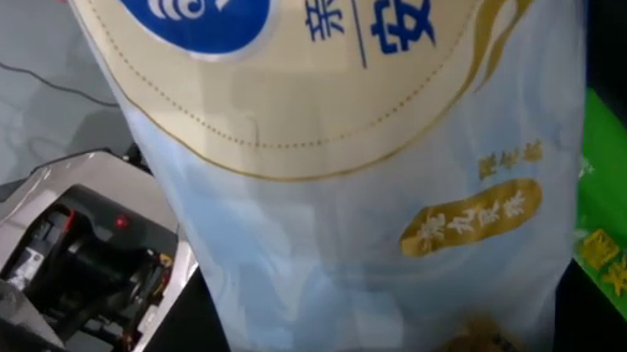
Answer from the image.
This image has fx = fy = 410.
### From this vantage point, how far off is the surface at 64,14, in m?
About 1.148m.

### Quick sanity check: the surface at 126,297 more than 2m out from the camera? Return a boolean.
false

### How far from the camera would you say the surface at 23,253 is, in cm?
I'd estimate 94.8cm.

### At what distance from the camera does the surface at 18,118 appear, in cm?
The camera is 117.9cm from the surface at 18,118.

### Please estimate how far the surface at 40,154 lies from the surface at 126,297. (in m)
Around 0.505m.

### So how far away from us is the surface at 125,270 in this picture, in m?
0.968m.

